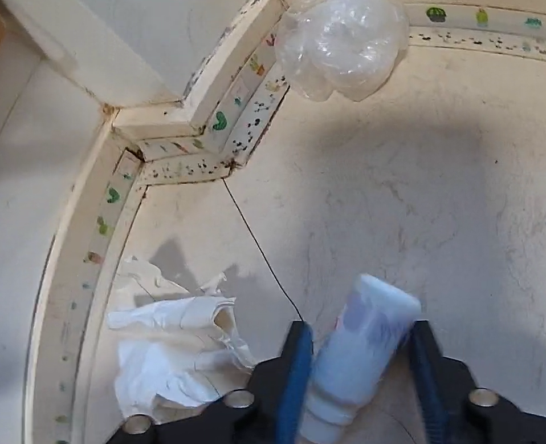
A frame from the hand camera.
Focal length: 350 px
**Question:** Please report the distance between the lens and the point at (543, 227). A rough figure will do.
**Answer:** 4 inches

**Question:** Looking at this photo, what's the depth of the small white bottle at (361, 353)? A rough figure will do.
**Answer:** 4 inches

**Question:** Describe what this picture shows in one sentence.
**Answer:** A dark gripper is around a white bottle-like object on a pale surface, with crumpled white paper and a crumpled clear plastic bag nearby.

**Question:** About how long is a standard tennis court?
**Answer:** A standard tennis court is about 23.8 metres long.

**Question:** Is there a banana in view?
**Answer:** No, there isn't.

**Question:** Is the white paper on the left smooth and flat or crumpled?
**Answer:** The white paper is crumpled.

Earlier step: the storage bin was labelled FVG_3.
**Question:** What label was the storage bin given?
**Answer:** FVG_3

